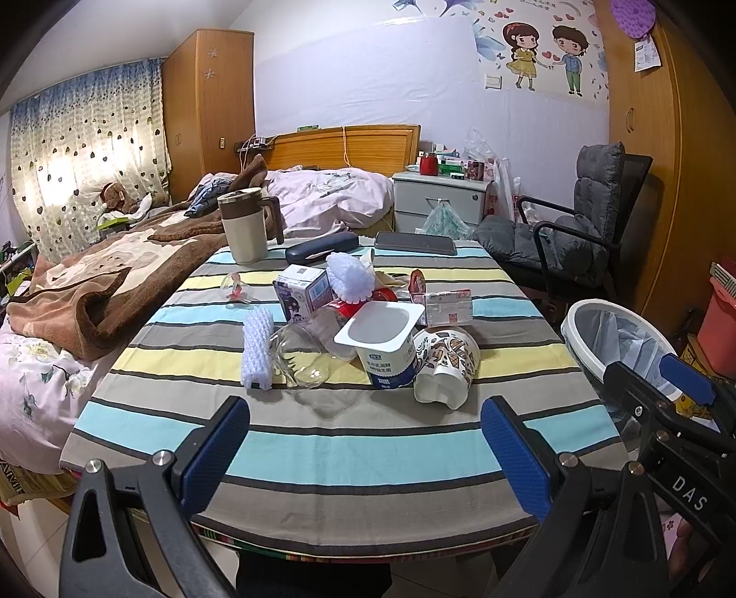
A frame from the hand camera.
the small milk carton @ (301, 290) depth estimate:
10.8 inches
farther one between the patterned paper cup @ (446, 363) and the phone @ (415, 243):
the phone
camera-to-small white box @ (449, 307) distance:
10.6 inches
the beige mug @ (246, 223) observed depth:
17.9 inches
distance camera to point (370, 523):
5.8 inches
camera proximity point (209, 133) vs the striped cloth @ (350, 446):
the striped cloth @ (350, 446)
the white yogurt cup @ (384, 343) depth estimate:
8.3 inches
